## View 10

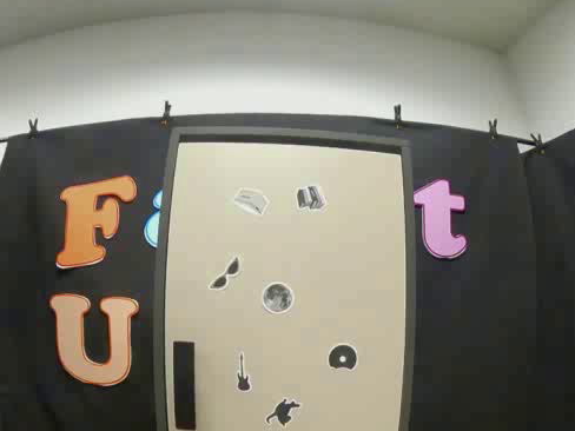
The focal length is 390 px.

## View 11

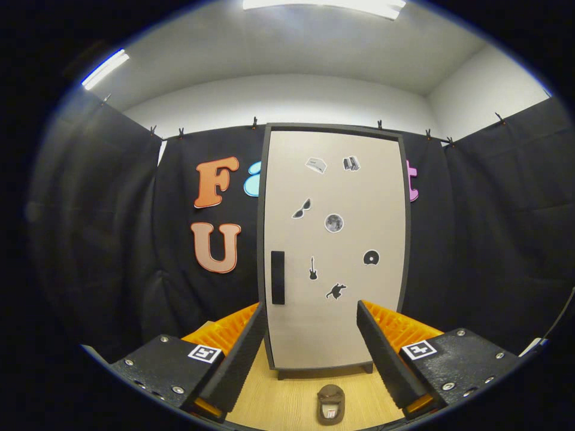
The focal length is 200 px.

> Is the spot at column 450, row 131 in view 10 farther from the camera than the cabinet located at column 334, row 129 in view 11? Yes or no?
yes
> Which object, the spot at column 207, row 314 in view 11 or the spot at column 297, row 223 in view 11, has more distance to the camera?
the spot at column 207, row 314 in view 11
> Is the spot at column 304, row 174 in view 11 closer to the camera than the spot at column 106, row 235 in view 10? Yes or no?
yes
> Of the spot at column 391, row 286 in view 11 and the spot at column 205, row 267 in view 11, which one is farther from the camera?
the spot at column 205, row 267 in view 11
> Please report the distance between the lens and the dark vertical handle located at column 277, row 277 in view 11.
about 41.2 centimeters
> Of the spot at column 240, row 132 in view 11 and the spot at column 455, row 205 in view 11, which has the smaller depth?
the spot at column 455, row 205 in view 11
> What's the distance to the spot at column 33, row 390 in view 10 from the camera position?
about 94.1 centimeters
